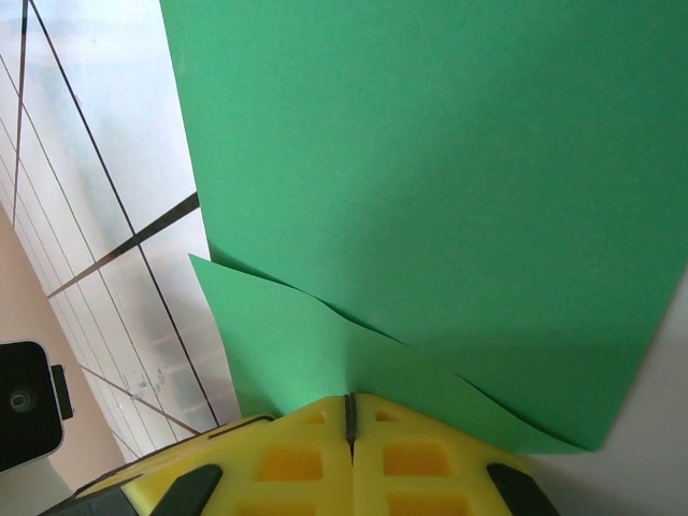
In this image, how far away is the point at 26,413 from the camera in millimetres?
148

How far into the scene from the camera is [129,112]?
12.9 cm

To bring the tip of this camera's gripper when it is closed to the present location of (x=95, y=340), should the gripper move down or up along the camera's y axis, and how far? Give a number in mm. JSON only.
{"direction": "down", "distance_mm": 34}

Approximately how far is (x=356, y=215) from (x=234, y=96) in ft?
0.124

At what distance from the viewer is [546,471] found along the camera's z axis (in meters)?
0.066

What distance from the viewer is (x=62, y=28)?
14.5 centimetres

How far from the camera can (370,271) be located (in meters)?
0.076

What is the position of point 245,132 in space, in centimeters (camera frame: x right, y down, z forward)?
(-2.0, -2.7, 8.9)

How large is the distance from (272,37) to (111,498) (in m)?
0.113

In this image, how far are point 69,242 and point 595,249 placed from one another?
326mm

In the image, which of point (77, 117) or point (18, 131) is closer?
point (77, 117)

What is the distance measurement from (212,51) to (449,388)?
8.0 cm

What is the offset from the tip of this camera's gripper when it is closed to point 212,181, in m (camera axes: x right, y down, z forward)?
(-0.035, -0.055, 0.012)

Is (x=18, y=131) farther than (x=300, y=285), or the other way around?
(x=18, y=131)

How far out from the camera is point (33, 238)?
43.7 cm

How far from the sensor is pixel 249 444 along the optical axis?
6.9 centimetres

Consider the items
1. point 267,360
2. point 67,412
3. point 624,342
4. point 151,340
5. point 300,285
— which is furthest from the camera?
point 151,340

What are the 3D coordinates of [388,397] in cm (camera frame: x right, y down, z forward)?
(0.9, 2.7, 8.4)

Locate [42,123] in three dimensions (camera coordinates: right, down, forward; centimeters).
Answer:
(-15.7, -7.3, 21.9)

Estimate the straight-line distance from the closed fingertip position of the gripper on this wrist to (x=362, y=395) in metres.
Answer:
0.009

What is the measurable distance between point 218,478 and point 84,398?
0.665 meters

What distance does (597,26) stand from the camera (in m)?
0.042

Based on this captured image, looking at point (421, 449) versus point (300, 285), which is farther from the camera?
point (300, 285)

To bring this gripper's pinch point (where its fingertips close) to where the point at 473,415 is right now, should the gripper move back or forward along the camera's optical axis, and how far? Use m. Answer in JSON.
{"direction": "back", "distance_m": 0.021}

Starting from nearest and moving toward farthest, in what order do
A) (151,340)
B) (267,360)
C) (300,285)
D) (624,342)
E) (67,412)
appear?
(624,342), (300,285), (267,360), (67,412), (151,340)

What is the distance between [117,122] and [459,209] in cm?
12.7

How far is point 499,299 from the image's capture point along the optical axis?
61 mm
